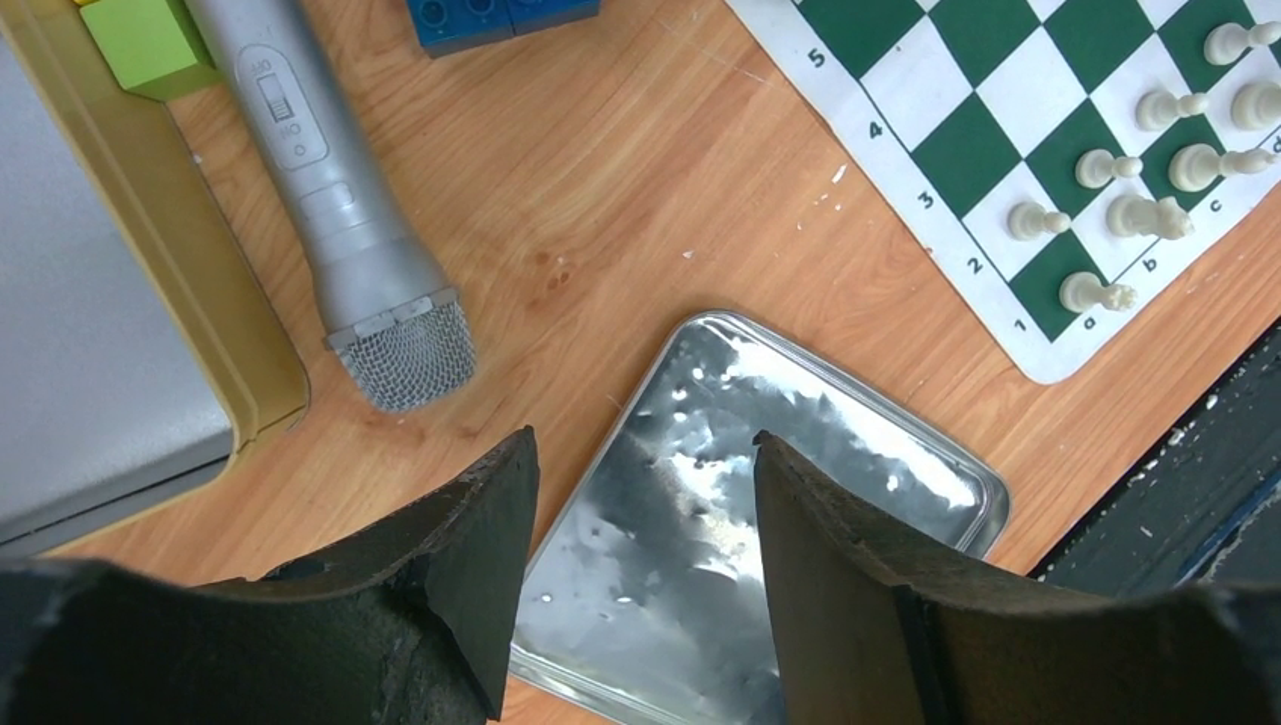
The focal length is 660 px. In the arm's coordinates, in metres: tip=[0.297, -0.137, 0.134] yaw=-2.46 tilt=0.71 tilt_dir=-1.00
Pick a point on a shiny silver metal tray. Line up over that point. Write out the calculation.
Shiny silver metal tray: pixel (642, 620)
Going straight down, the gripper lands at: (617, 353)
Error right in the picture: about 0.012 m
Error up in the picture: about -0.125 m
Picture right, in the arm's axes = (cos(yaw), sin(yaw)) = (cos(-2.46), sin(-2.46)) = (-0.777, -0.630)
Picture up, in the arm's axes = (-sin(yaw), cos(yaw)) = (0.630, -0.777)
Move = error right * picture right + error up * picture up = 0.012 * (-0.777, -0.630) + (-0.125) * (0.630, -0.777) = (-0.088, 0.090) m
Target = tip + move = (0.297, -0.137) + (-0.088, 0.090) = (0.209, -0.047) m
Length of the move = sqrt((-0.088)^2 + 0.090^2) = 0.126 m
Already lined up (within 0.02 m)? 0.126 >= 0.02, so no
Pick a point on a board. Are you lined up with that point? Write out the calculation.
Board: pixel (967, 91)
Going straight down, the gripper lands at: (617, 353)
Error right in the picture: about 0.142 m
Error up in the picture: about 0.109 m
Picture right, in the arm's axes = (cos(yaw), sin(yaw)) = (cos(-2.46), sin(-2.46)) = (-0.777, -0.630)
Picture up, in the arm's axes = (-sin(yaw), cos(yaw)) = (0.630, -0.777)
Move = error right * picture right + error up * picture up = 0.142 * (-0.777, -0.630) + 0.109 * (0.630, -0.777) = (-0.042, -0.174) m
Target = tip + move = (0.297, -0.137) + (-0.042, -0.174) = (0.255, -0.311) m
Length of the move = sqrt((-0.042)^2 + (-0.174)^2) = 0.179 m
Lined up (within 0.02 m)? 0.179 >= 0.02, so no
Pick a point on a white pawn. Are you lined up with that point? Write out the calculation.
White pawn: pixel (1100, 166)
Going straight down, the gripper lands at: (617, 353)
Error right in the picture: about 0.202 m
Error up in the picture: about 0.079 m
Picture right, in the arm's axes = (cos(yaw), sin(yaw)) = (cos(-2.46), sin(-2.46)) = (-0.777, -0.630)
Picture up, in the arm's axes = (-sin(yaw), cos(yaw)) = (0.630, -0.777)
Move = error right * picture right + error up * picture up = 0.202 * (-0.777, -0.630) + 0.079 * (0.630, -0.777) = (-0.107, -0.189) m
Target = tip + move = (0.297, -0.137) + (-0.107, -0.189) = (0.190, -0.326) m
Length of the move = sqrt((-0.107)^2 + (-0.189)^2) = 0.217 m
Lined up (within 0.02 m)? 0.217 >= 0.02, so no
